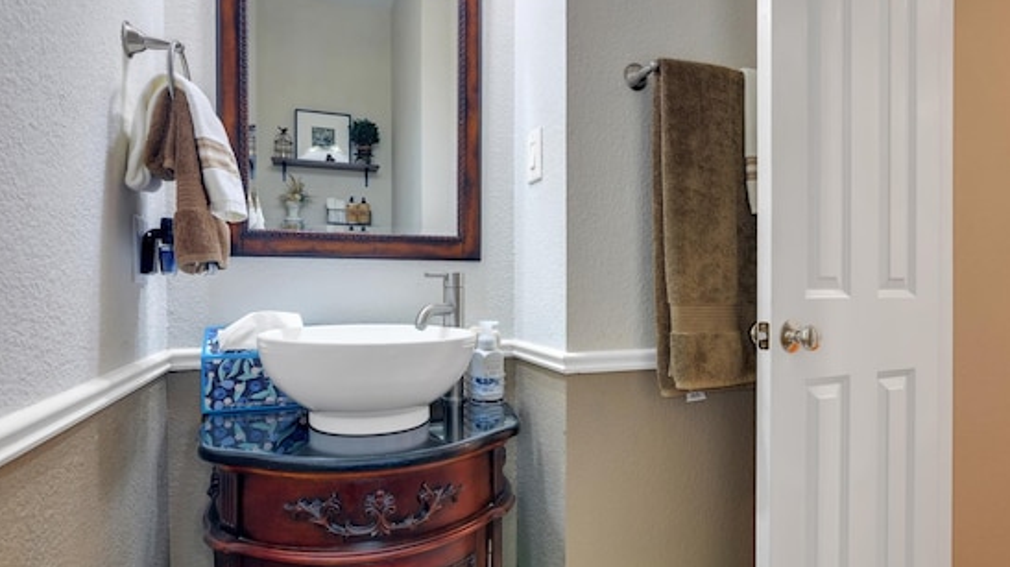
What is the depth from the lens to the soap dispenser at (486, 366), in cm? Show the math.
Edges: (488, 320), (485, 402)
Physical span across the view ≈ 19.5 cm
Apparent span = √((488 - 485)² + (402 - 320)²) = 82 px
Focal length ≈ 530 px
Depth = focal length · physical span / apparent span = 530 · 19.5 / 82 = 126.0 cm
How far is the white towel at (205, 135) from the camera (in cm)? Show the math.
Edges: (155, 76), (245, 219)
Physical span across the view ≈ 31.3 cm
Apparent span = √((245 - 155)² + (219 - 76)²) = 169 px
Depth = focal length · physical span / apparent span = 530 · 31.3 / 169 = 98.2 cm
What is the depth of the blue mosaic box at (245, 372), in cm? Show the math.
Edges: (200, 405), (298, 405)
Physical span across the view ≈ 21.7 cm
Apparent span = 298 - 200 = 98 px
Depth = focal length · physical span / apparent span = 530 · 21.7 / 98 = 117.4 cm
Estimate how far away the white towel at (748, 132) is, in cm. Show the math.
Edges: (748, 68), (753, 214)
Physical span across the view ≈ 34.7 cm
Apparent span = √((753 - 748)² + (214 - 68)²) = 146 px
Depth = focal length · physical span / apparent span = 530 · 34.7 / 146 = 126.0 cm
